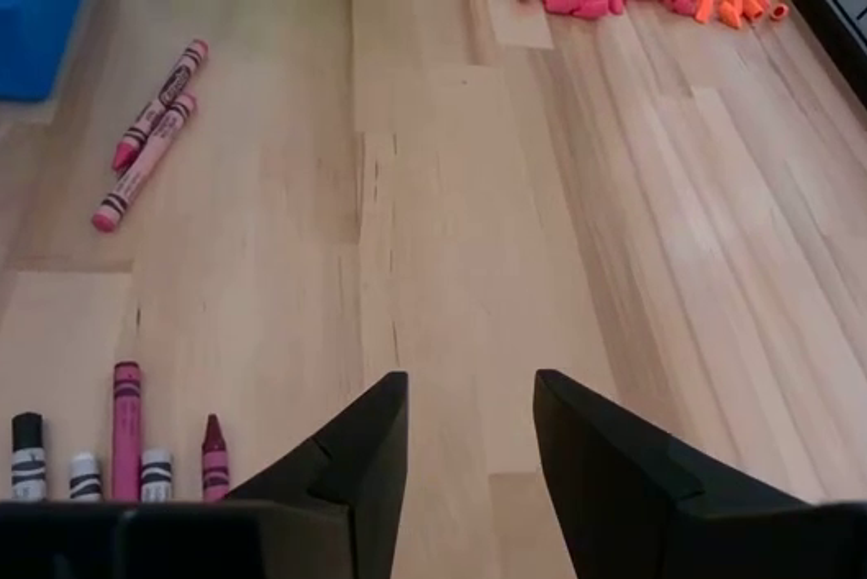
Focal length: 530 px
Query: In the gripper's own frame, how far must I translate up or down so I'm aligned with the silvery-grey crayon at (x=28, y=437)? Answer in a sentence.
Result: In the end effector's frame, the vertical correction needed to align with the silvery-grey crayon at (x=28, y=437) is 0.047 m down.
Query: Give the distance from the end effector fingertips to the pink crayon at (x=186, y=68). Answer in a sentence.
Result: The straight-line distance between the gripper tips and the pink crayon at (x=186, y=68) is 0.244 m.
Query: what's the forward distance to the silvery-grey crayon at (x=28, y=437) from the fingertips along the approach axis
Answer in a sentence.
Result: In the pointing direction, the distance still to close between the jaws and the silvery-grey crayon at (x=28, y=437) is 0.048 m.
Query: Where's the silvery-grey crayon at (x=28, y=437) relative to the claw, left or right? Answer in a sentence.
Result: The lateral correction needed for the silvery-grey crayon at (x=28, y=437) is to the left.
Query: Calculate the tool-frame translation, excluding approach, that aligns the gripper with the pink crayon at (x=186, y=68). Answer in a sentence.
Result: Aligning the claw with the pink crayon at (x=186, y=68) in the tool frame takes 0.132 m left and 0.070 m up.
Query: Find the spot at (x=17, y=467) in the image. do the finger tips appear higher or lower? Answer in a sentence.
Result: In the image, the finger tips appear higher than the spot at (x=17, y=467).
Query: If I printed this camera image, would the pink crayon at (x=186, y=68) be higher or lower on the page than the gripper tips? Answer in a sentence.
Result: The pink crayon at (x=186, y=68) is higher in the camera image.
